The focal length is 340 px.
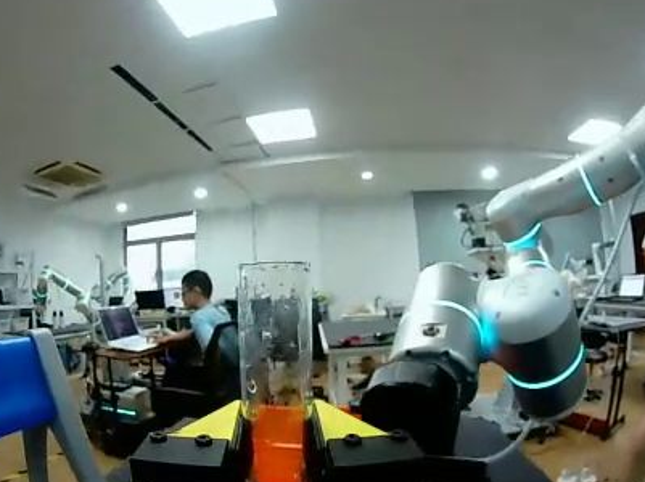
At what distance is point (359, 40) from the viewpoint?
2056 mm

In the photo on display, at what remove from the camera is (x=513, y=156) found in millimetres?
3929

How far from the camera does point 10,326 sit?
9.507ft

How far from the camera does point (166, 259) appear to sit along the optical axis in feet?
18.195

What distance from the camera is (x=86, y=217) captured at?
4.919m

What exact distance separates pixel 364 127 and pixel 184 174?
7.408 feet

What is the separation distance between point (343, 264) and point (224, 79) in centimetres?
355.1

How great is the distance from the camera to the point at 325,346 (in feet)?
5.884

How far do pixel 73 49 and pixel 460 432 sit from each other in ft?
8.602

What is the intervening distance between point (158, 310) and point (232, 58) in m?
4.578

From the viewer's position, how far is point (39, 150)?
8.255 ft

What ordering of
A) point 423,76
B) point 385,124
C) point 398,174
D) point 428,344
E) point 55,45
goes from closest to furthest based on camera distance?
point 428,344 < point 55,45 < point 423,76 < point 385,124 < point 398,174

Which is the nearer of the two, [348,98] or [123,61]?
[123,61]

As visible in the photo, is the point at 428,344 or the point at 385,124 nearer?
the point at 428,344

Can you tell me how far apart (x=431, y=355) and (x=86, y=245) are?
20.301 ft

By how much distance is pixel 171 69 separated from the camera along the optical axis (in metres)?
2.063

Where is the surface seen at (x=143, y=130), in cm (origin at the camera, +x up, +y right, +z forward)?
(109.9, -165.0, 282.0)

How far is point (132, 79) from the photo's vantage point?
2.029 m

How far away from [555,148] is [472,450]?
181.40 inches

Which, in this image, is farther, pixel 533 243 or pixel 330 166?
pixel 330 166

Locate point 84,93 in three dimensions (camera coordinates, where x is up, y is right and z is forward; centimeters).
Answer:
(121.2, -176.5, 198.9)

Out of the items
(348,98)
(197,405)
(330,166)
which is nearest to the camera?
(197,405)

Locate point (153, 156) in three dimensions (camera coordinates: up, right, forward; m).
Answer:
(0.996, -1.855, 3.429)
